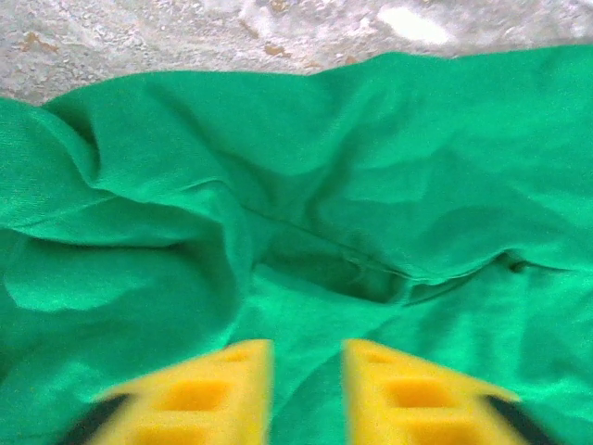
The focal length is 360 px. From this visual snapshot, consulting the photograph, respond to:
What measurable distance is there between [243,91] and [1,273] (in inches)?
4.68

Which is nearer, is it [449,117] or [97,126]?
[97,126]

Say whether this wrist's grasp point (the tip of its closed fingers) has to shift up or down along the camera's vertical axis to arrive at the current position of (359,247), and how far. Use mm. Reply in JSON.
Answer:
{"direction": "up", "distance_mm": 25}

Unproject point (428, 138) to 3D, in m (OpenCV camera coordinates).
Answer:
(0.054, -0.036, 0.153)

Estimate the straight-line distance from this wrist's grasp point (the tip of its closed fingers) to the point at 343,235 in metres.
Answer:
0.066

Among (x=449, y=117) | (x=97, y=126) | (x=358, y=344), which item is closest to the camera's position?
(x=358, y=344)

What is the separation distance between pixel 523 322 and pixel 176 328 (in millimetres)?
149

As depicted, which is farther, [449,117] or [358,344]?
[449,117]

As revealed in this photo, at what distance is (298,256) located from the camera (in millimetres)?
152

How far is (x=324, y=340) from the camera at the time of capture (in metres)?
0.152

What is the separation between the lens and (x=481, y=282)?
6.18 inches

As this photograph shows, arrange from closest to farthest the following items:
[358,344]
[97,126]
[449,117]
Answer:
[358,344]
[97,126]
[449,117]

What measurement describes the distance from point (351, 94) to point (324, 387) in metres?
0.123

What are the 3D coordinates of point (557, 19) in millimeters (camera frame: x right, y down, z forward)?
(120, -96, 169)

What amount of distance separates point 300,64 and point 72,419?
6.91 inches

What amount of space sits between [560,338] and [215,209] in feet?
0.546

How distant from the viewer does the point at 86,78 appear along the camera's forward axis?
0.490ft

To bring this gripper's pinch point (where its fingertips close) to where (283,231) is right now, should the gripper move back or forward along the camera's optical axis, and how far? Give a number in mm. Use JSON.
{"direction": "forward", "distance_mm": 57}

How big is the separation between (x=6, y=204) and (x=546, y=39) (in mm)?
235

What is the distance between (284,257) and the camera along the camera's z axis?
15.1cm

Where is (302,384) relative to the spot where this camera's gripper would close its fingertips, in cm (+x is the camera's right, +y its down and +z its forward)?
(-0.1, 3.4, 6.3)

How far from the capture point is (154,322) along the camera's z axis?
142 millimetres

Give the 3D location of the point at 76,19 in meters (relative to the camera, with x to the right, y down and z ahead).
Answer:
(-0.092, -0.084, 0.148)

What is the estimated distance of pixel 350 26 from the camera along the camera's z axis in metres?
0.159

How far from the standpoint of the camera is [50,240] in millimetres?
140

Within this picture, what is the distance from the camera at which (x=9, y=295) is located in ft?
0.465
